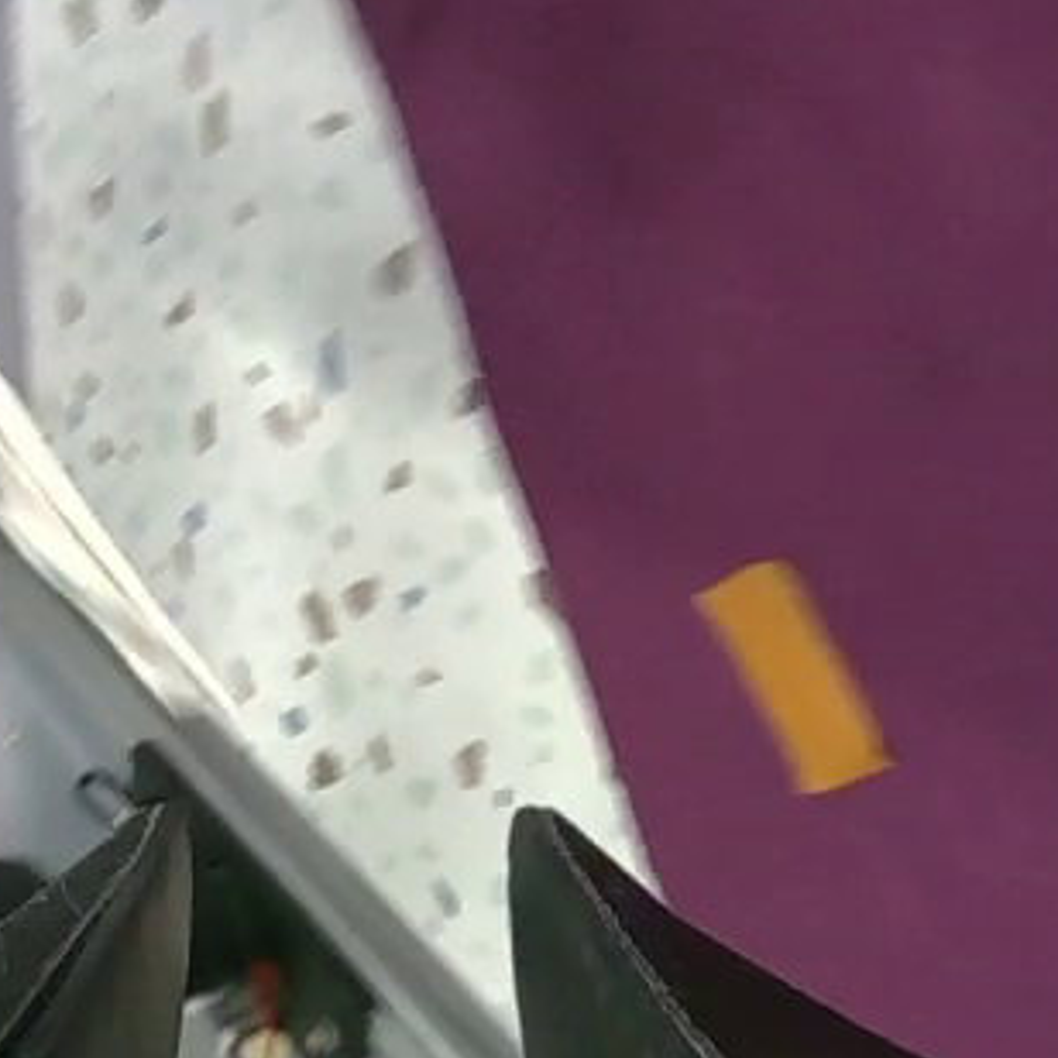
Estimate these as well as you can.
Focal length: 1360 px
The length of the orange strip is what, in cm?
5.7
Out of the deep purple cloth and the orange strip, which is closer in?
deep purple cloth
